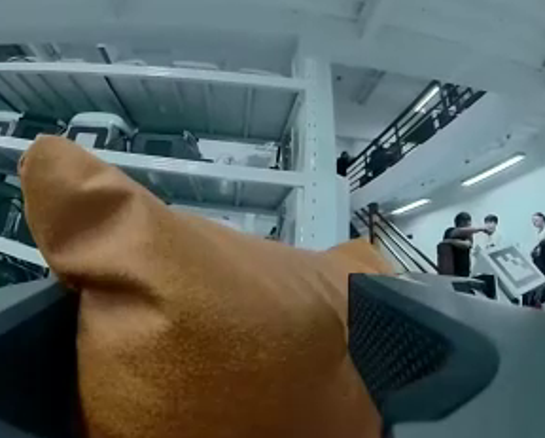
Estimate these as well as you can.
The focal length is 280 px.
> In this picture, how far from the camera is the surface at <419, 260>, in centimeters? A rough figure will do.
Approx. 446 cm
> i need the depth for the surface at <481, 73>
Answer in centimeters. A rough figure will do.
Approx. 204 cm
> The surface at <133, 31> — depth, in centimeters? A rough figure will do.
Approx. 160 cm
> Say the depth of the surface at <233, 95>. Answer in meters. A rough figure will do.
Approx. 1.20 m
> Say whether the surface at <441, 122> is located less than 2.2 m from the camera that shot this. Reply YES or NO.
NO
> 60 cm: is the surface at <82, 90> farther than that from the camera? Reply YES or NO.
YES
